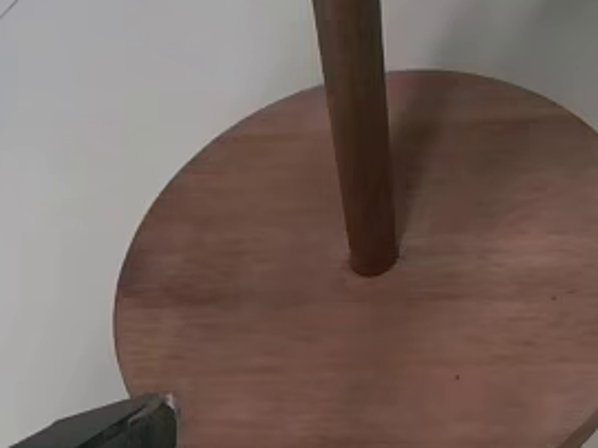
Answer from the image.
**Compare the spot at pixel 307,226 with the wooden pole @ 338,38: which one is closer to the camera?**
The wooden pole @ 338,38

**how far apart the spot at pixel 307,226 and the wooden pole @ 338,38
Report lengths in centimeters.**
7.7 centimeters

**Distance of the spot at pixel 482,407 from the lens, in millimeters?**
188 millimeters

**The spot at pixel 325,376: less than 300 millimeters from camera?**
Yep

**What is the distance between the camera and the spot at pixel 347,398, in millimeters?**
198 millimeters

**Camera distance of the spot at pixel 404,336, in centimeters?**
20.5 centimeters

